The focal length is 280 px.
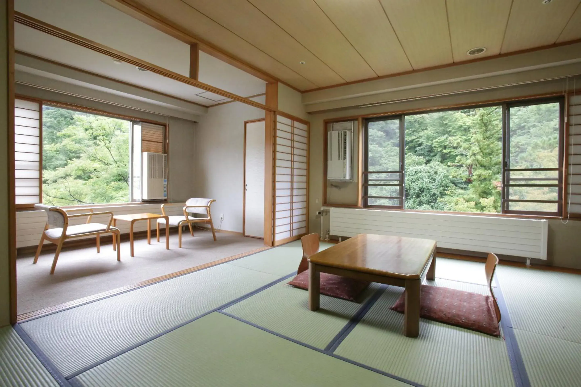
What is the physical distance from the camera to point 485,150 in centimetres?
650

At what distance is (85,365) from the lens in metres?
1.60

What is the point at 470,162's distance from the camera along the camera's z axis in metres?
6.67

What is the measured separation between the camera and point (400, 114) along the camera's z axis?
15.5ft

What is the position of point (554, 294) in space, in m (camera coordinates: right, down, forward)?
(2.58, 0.99, 2.71)

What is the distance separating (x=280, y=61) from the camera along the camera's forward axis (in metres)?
3.86

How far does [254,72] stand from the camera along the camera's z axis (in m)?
4.11

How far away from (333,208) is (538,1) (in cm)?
355

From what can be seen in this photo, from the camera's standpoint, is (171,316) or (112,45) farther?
(112,45)

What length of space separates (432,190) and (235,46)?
5904 millimetres

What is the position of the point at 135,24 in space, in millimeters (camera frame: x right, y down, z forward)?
(-1677, -1831, 3006)

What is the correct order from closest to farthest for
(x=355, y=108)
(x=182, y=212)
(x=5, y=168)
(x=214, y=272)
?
1. (x=5, y=168)
2. (x=214, y=272)
3. (x=355, y=108)
4. (x=182, y=212)

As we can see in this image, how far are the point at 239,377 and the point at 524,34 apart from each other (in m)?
4.29

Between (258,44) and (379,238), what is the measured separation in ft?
9.00

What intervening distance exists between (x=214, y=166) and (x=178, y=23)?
3636mm

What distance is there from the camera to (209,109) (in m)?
6.39

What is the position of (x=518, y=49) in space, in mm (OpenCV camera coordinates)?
(2820, -1789, 3430)

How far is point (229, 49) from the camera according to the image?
137 inches

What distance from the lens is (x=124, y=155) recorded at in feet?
21.3

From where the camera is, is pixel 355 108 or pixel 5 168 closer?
pixel 5 168

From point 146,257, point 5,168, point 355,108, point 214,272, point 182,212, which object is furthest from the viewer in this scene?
point 182,212

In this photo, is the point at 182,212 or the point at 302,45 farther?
the point at 182,212

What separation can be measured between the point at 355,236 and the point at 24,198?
4.82m
